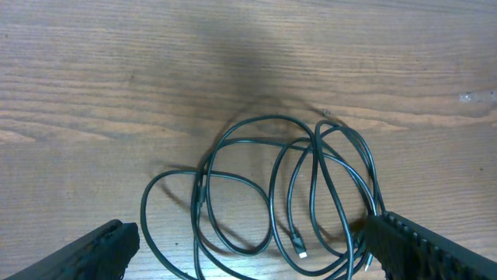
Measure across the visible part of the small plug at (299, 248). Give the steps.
True span ~ 2.7 cm
Endpoints: (294, 233), (302, 257)
Span in the image = sqrt((302 - 294)**2 + (257 - 233)**2) = 25 px
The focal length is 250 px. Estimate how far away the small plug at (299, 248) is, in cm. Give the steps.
Depth = focal length * true span / span in the image = 250 * 2.7 / 25 = 27.0 cm
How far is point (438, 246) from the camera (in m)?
0.068
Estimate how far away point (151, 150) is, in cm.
28.1
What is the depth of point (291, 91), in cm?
32.5
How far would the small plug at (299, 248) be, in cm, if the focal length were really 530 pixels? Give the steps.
Depth = focal length * true span / span in the image = 530 * 2.7 / 25 = 57.2 cm
